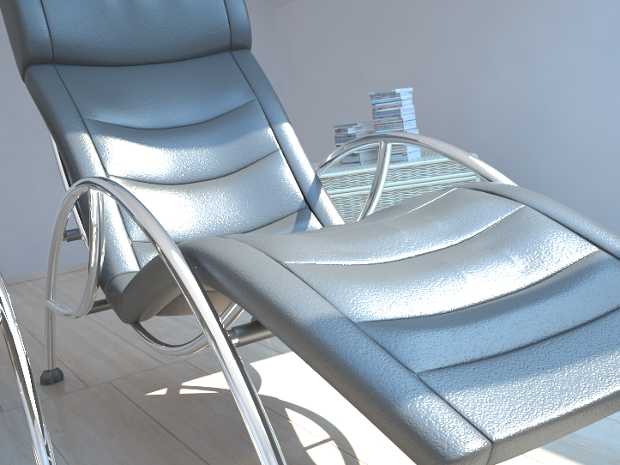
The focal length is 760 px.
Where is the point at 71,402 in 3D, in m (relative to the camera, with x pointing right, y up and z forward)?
(-0.70, -0.50, 2.25)

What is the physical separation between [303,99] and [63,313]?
329cm

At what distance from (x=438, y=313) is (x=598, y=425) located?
726 millimetres

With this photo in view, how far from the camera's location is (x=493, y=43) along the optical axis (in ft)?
11.6

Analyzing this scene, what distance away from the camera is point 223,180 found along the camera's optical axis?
7.02 feet

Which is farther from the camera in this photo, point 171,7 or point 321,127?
point 321,127

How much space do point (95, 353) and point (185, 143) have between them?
38.8 inches

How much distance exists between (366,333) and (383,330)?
0.03 m

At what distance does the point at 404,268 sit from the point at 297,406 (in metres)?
0.87

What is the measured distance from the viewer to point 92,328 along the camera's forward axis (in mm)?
3123

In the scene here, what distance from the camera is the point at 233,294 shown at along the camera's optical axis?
3.81 ft

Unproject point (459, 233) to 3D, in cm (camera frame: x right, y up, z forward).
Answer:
(27, 0, 138)

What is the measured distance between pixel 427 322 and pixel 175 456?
0.93 m

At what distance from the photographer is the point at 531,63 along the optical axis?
336 centimetres

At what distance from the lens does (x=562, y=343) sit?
108 cm

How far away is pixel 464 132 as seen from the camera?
3.81 meters

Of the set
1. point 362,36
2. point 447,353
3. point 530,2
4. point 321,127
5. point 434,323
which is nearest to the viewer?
point 447,353

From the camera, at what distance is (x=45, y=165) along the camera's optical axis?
14.7 feet

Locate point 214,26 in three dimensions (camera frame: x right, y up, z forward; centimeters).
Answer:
(-30, 65, 238)

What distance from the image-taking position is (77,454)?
1872mm

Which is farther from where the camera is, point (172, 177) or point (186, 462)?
point (172, 177)

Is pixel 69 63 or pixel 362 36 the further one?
pixel 362 36

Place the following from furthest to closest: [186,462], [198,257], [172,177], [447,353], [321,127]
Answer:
[321,127] > [172,177] > [186,462] > [198,257] > [447,353]
